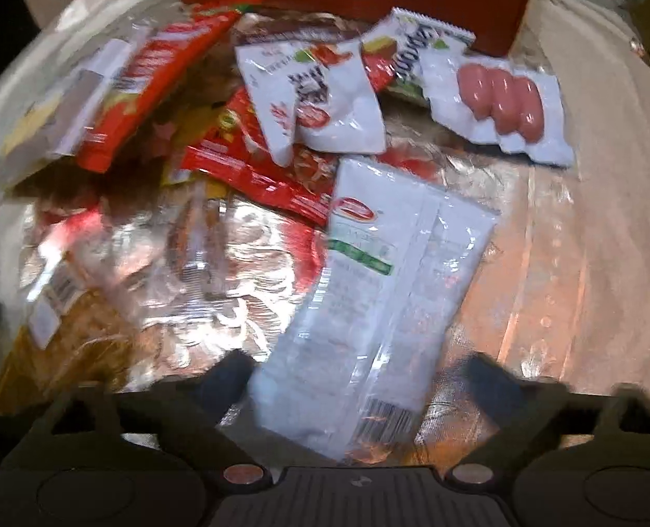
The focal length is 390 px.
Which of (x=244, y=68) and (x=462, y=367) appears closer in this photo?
(x=462, y=367)

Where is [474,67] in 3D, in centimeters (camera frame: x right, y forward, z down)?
(8.0, 18.4, -11.0)

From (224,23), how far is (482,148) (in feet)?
0.497

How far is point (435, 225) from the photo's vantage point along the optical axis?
147mm

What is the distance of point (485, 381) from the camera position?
10.9 cm

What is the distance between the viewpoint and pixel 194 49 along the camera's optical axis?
6.44 inches

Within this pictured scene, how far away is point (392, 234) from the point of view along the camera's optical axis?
14.5 centimetres

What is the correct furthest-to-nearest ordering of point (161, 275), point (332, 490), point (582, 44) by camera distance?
1. point (582, 44)
2. point (161, 275)
3. point (332, 490)

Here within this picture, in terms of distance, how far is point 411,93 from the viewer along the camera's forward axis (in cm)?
18.2

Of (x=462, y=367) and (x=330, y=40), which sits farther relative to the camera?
(x=330, y=40)

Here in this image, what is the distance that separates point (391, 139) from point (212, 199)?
0.307 ft

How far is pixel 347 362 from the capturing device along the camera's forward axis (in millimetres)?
134

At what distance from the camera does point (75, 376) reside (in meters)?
0.144

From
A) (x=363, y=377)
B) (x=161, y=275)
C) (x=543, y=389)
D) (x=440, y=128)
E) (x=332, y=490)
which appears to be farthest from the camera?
(x=440, y=128)

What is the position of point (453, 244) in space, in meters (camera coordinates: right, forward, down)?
(0.050, 0.145, -0.008)

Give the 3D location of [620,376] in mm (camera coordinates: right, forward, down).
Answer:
(133, 133, 51)

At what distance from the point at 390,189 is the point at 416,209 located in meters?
0.013

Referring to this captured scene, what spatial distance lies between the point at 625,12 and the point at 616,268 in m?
1.338

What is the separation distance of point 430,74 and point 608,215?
0.401ft

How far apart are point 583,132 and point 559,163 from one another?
0.141ft

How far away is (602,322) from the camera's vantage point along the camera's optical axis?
0.471ft

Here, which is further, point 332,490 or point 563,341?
point 563,341

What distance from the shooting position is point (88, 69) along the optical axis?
156mm
